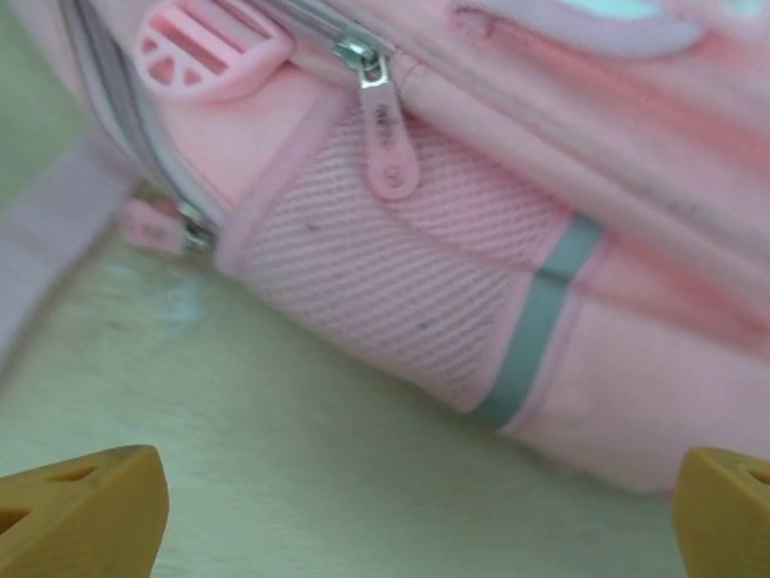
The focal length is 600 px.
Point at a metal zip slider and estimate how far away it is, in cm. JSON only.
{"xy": [394, 163], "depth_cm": 15.9}
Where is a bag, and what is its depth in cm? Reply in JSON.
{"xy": [560, 154], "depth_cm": 15.6}
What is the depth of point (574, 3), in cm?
15.6
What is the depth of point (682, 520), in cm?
9.2
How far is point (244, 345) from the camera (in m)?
0.179
